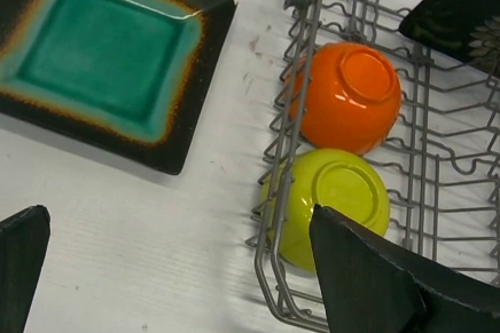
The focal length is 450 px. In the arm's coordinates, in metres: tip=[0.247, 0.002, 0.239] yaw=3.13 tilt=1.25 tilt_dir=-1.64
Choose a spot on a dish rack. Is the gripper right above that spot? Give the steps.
Dish rack: at (466, 161)
Where the gripper would land: (131, 306)
Gap right in the image ≈ 0.341 m
Gap up in the image ≈ 0.153 m
Image right, in the arm's axes = (cos(yaw), sin(yaw)) = (cos(3.13), sin(3.13)) = (-1.000, 0.012)
Image up, in the arm's axes = (-sin(yaw), cos(yaw)) = (-0.012, -1.000)
Move = gap right × image right + gap up × image up = 0.341 × (-1.000, 0.012) + 0.153 × (-0.012, -1.000) = (-0.343, -0.149) m
Goal = tip + move = (0.247, 0.002) + (-0.343, -0.149) = (-0.096, -0.147) m
Length of the move = √((-0.343)² + (-0.149)²) = 0.374 m
Lined up (within 0.02 m)? 0.374 ≥ 0.02, so no
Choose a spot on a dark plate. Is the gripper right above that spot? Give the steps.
Dark plate: at (96, 44)
Where the gripper would land: (131, 306)
Gap right in the image ≈ -0.049 m
Gap up in the image ≈ 0.233 m
Image right, in the arm's axes = (cos(yaw), sin(yaw)) = (cos(3.13), sin(3.13)) = (-1.000, 0.012)
Image up, in the arm's axes = (-sin(yaw), cos(yaw)) = (-0.012, -1.000)
Move = gap right × image right + gap up × image up = -0.049 × (-1.000, 0.012) + 0.233 × (-0.012, -1.000) = (0.046, -0.234) m
Goal = tip + move = (0.247, 0.002) + (0.046, -0.234) = (0.293, -0.232) m
Length of the move = √(0.046² + (-0.234)²) = 0.238 m
Lined up (within 0.02 m)? 0.238 ≥ 0.02, so no
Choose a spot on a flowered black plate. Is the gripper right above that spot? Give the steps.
Flowered black plate: at (492, 17)
Where the gripper would land: (131, 306)
Gap right in the image ≈ 0.315 m
Gap up in the image ≈ 0.258 m
Image right, in the arm's axes = (cos(yaw), sin(yaw)) = (cos(3.13), sin(3.13)) = (-1.000, 0.012)
Image up, in the arm's axes = (-sin(yaw), cos(yaw)) = (-0.012, -1.000)
Move = gap right × image right + gap up × image up = 0.315 × (-1.000, 0.012) + 0.258 × (-0.012, -1.000) = (-0.318, -0.254) m
Goal = tip + move = (0.247, 0.002) + (-0.318, -0.254) = (-0.071, -0.252) m
Length of the move = √((-0.318)² + (-0.254)²) = 0.407 m
Lined up (within 0.02 m)? 0.407 ≥ 0.02, so no
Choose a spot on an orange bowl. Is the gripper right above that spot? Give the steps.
Orange bowl: at (354, 92)
Where the gripper would land: (131, 306)
Gap right in the image ≈ 0.178 m
Gap up in the image ≈ 0.177 m
Image right, in the arm's axes = (cos(yaw), sin(yaw)) = (cos(3.13), sin(3.13)) = (-1.000, 0.012)
Image up, in the arm's axes = (-sin(yaw), cos(yaw)) = (-0.012, -1.000)
Move = gap right × image right + gap up × image up = 0.178 × (-1.000, 0.012) + 0.177 × (-0.012, -1.000) = (-0.180, -0.175) m
Goal = tip + move = (0.247, 0.002) + (-0.180, -0.175) = (0.067, -0.173) m
Length of the move = √((-0.180)² + (-0.175)²) = 0.251 m
Lined up (within 0.02 m)? 0.251 ≥ 0.02, so no
